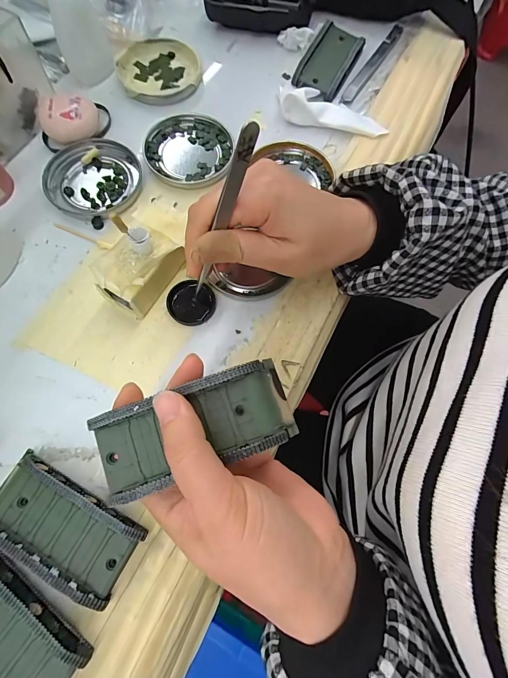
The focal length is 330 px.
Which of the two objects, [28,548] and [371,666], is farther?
[28,548]

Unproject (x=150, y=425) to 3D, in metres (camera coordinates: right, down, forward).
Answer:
(-0.052, 0.043, 0.163)

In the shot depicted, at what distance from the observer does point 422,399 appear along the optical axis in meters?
0.20

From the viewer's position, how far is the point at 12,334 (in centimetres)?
24.3

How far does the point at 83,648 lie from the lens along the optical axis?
0.18 m

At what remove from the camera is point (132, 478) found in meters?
0.16

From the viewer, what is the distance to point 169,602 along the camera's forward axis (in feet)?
0.62

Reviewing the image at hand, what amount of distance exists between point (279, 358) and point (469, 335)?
4.74 inches

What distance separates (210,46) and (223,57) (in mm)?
25

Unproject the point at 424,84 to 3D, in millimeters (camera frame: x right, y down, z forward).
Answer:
(176, -262, 339)

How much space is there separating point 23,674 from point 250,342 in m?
0.22

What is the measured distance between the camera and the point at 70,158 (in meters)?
0.29

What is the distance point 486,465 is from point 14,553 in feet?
0.81

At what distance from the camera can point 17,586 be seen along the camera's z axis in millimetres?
187

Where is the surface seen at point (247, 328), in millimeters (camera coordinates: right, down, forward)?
(-5, -8, 253)

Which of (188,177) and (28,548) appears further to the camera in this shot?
(188,177)

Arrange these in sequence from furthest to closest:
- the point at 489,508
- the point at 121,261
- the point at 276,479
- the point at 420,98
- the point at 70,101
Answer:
the point at 420,98 → the point at 70,101 → the point at 121,261 → the point at 276,479 → the point at 489,508

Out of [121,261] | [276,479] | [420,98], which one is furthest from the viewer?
[420,98]

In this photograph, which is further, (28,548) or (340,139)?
(340,139)

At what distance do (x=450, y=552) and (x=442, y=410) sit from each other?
6.7 cm

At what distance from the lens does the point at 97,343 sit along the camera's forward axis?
24.5 centimetres

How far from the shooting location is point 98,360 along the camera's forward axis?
241 millimetres
